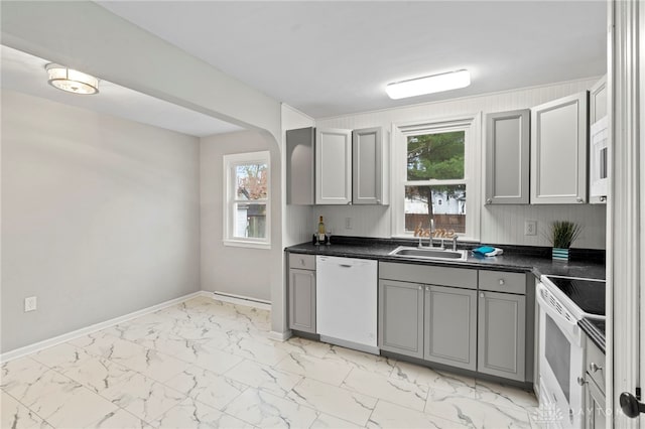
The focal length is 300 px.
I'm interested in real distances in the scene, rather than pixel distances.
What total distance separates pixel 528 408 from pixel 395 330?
1013mm

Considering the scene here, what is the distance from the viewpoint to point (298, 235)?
347cm

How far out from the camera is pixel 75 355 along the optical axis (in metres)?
2.80

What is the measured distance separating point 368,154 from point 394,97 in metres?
0.62

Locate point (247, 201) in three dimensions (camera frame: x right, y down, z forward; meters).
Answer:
(-1.09, -0.18, 4.35)

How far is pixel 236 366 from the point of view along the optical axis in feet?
8.58

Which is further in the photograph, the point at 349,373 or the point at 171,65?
the point at 349,373

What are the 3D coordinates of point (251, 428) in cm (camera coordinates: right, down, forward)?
(-44, 134, 188)

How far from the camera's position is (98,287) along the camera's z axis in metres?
3.42

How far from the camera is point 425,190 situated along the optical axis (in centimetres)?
320

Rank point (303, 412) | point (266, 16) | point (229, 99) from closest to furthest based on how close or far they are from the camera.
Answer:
point (266, 16)
point (303, 412)
point (229, 99)

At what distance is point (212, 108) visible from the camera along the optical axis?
230cm

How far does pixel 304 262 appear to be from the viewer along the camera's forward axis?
3084 millimetres

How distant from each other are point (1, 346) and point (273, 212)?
2.71 meters

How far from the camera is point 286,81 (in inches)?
102

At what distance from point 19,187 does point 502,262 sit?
4.33 m

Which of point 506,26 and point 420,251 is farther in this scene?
point 420,251

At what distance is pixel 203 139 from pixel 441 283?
3946 mm

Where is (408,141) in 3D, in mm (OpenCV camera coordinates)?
(927, -786, 3234)

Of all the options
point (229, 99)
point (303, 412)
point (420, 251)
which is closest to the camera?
point (303, 412)

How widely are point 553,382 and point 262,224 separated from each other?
349 centimetres

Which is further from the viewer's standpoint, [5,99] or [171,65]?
[5,99]

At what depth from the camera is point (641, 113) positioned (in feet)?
2.22
